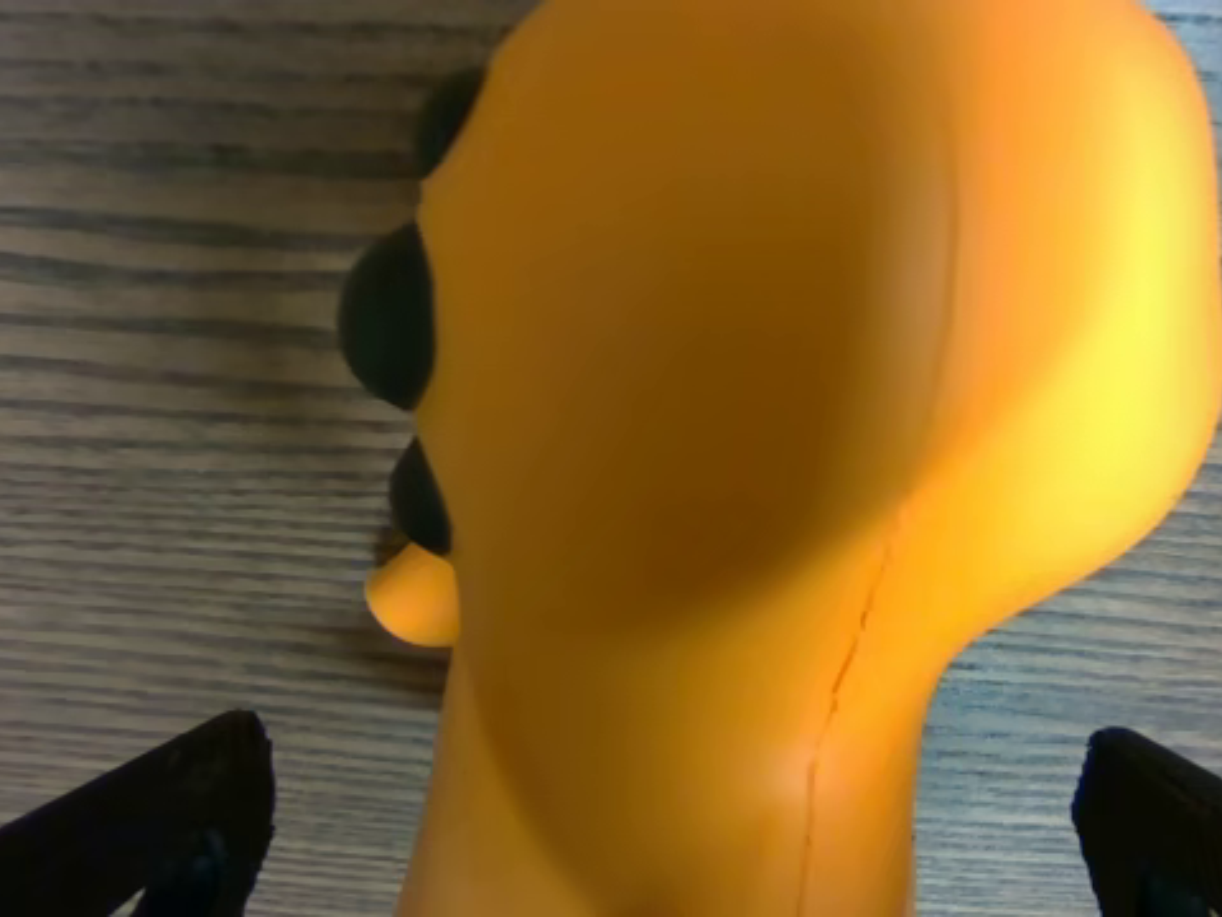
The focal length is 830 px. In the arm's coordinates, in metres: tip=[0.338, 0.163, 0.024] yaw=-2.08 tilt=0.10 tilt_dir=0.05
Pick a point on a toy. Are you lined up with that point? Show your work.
Toy: at (787, 322)
Spot straight below the gripper: (686, 605)
Offset right in the image ≈ 0.008 m
Offset up in the image ≈ 0.055 m
Image right, in the arm's axes = (cos(yaw), sin(yaw)) = (cos(-2.08), sin(-2.08)) = (-0.487, -0.873)
Image up, in the arm's axes = (-sin(yaw), cos(yaw)) = (0.873, -0.487)
Move = offset right × image right + offset up × image up = 0.008 × (-0.487, -0.873) + 0.055 × (0.873, -0.487) = (0.044, -0.034) m
Goal = tip + move = (0.338, 0.163) + (0.044, -0.034) = (0.382, 0.129) m
Length of the move = √(0.044² + (-0.034)²) = 0.056 m
Lined up (within 0.02 m)? 0.056 ≥ 0.02, so no
